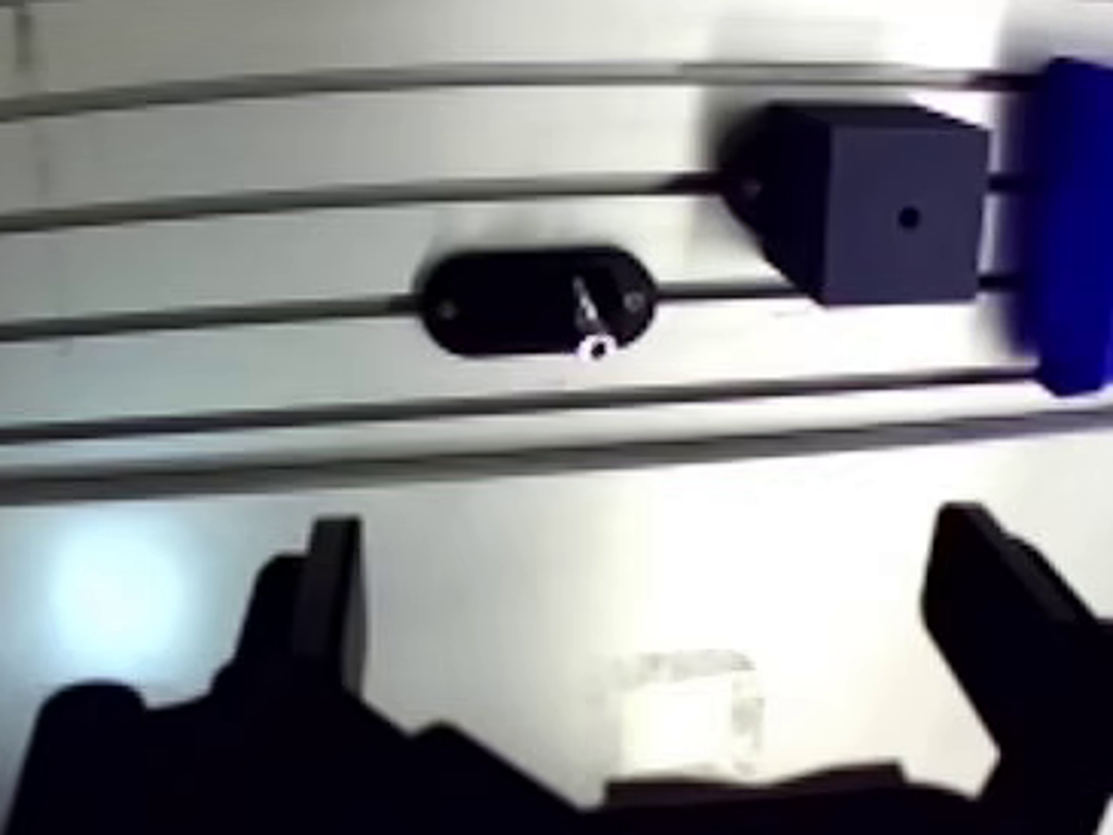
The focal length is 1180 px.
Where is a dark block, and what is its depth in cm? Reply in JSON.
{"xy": [870, 202], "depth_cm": 43.7}
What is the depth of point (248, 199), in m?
0.492
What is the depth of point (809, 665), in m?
0.599
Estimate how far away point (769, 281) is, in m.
0.527
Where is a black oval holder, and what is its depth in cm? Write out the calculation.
Location: (532, 303)
Edges: (416, 304), (656, 298)
Apparent size = √((656 - 416)² + (304 - 298)²) = 240 px
Real size ≈ 10.6 cm
Distance = focal length · real size / apparent size = 1180 · 10.6 / 240 = 52.1 cm
